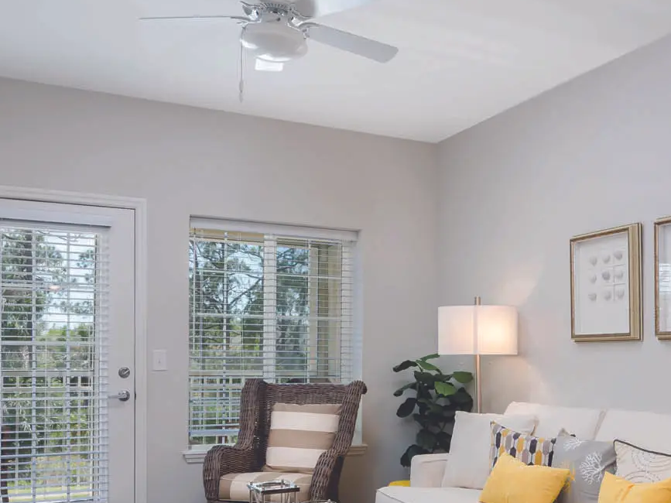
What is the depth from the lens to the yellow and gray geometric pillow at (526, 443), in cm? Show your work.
Edge pixels: (490, 443), (553, 443)
Real size parallel to the image plane ≈ 29.7 cm
Size in the image = 553 - 490 = 63 px
Focal length ≈ 780 px
Distance = focal length * real size / size in the image = 780 * 29.7 / 63 = 367.7 cm
